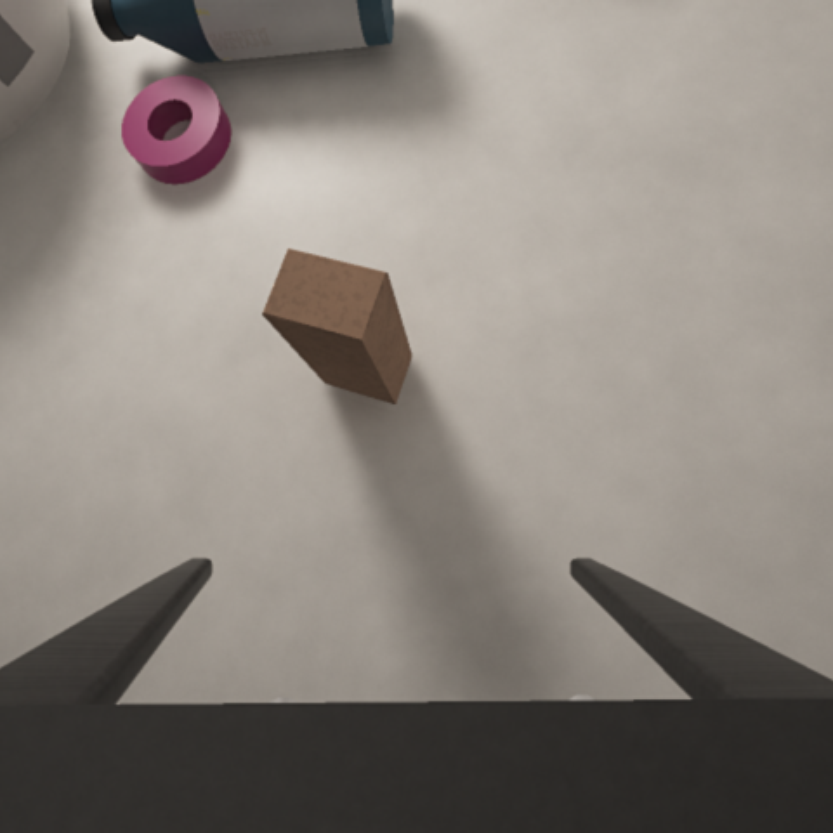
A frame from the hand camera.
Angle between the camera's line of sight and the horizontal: 76 deg
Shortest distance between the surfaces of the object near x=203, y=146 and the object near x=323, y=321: 155 millimeters
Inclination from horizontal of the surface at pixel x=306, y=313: 1 deg
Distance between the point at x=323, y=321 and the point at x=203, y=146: 212 millimeters
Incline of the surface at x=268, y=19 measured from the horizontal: 73 deg
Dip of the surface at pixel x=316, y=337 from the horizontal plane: 89 deg
